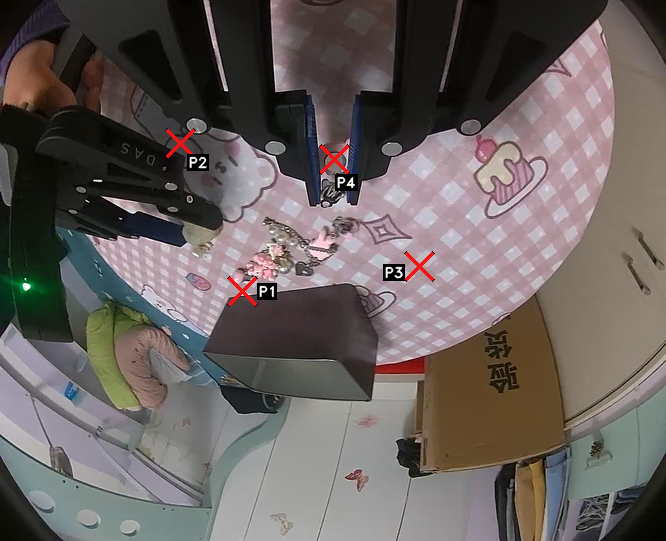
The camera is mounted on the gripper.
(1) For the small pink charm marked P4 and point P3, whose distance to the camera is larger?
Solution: Point P3.
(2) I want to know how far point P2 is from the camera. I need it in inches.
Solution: 5.7 inches.
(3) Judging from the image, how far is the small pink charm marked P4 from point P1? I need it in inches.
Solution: 7.1 inches.
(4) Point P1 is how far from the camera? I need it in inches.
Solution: 9.7 inches.
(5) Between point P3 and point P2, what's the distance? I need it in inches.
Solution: 7.7 inches.
